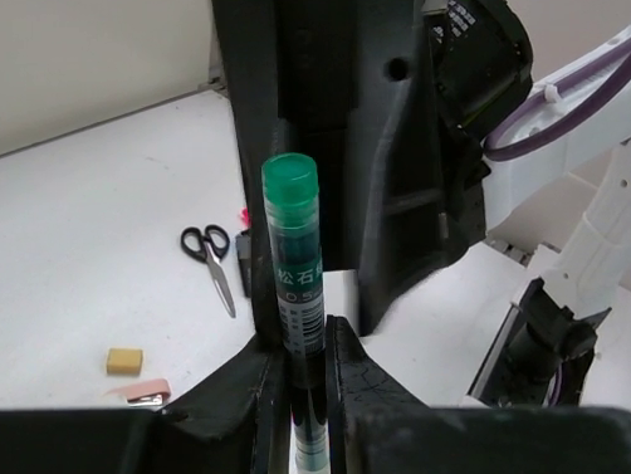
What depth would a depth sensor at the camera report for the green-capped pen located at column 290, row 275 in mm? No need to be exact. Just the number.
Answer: 97
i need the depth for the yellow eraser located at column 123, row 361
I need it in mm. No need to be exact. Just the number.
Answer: 493
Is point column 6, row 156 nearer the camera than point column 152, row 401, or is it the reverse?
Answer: point column 152, row 401
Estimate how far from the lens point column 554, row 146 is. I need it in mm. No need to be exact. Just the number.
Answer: 300
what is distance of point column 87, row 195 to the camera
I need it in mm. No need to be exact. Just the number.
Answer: 685
